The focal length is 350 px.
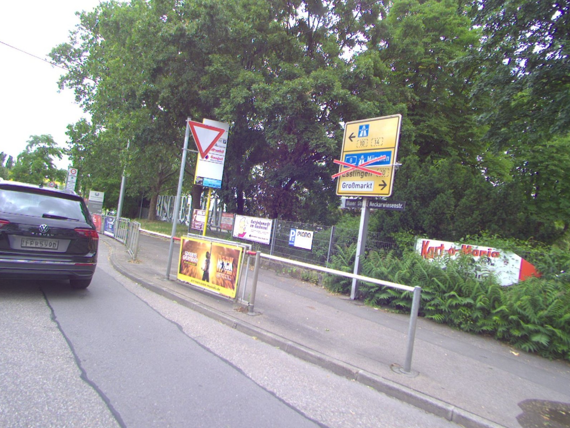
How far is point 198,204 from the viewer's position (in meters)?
22.7

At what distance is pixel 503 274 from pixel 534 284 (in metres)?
0.57

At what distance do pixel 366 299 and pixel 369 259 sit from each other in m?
1.14

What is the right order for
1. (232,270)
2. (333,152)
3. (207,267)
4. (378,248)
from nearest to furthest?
(232,270)
(207,267)
(378,248)
(333,152)

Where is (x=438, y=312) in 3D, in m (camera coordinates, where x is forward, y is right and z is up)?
(6.82, 2.98, -1.85)

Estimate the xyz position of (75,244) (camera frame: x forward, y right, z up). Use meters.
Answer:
(5.25, -3.16, -0.45)

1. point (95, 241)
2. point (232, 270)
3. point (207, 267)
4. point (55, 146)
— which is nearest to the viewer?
point (95, 241)

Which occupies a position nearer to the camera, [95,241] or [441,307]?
[95,241]

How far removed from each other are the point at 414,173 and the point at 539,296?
13.4 feet

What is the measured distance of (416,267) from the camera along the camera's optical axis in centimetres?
776

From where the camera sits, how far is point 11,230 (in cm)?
473

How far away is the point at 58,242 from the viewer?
517 centimetres

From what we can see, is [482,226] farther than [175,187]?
No

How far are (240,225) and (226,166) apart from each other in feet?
12.3

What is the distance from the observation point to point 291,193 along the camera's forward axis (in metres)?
15.6

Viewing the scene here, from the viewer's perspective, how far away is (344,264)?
9562mm

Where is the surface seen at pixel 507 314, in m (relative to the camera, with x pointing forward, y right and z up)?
(5.93, 3.75, -1.63)

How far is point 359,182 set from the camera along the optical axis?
8.26 m

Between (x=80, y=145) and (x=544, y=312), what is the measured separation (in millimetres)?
30676

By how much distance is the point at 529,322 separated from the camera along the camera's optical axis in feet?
19.0

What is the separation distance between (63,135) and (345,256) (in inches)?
1080

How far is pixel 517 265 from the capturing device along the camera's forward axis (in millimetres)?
6378

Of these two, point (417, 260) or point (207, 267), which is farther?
point (417, 260)
